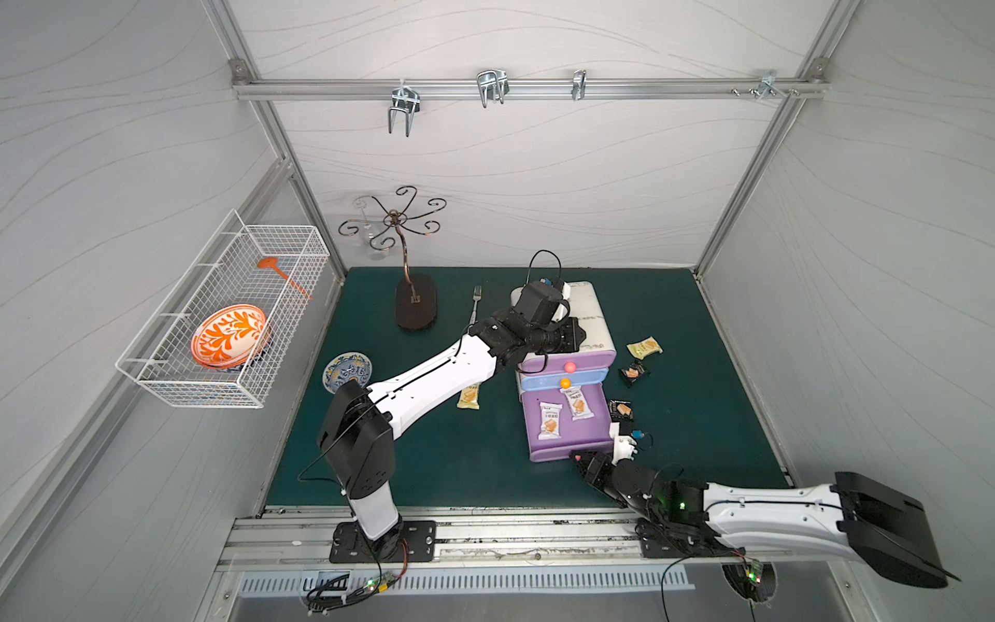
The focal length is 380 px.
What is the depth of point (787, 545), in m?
0.56
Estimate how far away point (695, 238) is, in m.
1.18
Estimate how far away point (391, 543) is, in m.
0.66
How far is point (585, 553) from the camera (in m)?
0.74
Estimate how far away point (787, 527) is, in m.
0.52
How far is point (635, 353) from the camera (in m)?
1.03
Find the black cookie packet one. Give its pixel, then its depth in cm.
(628, 376), 98.4 cm
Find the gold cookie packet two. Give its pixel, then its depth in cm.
(641, 350), 103.1 cm
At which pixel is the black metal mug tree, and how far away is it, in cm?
(415, 299), 112.9 cm
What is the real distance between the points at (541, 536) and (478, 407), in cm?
30.5
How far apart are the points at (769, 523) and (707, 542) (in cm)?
15.3
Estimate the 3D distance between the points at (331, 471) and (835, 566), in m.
0.94
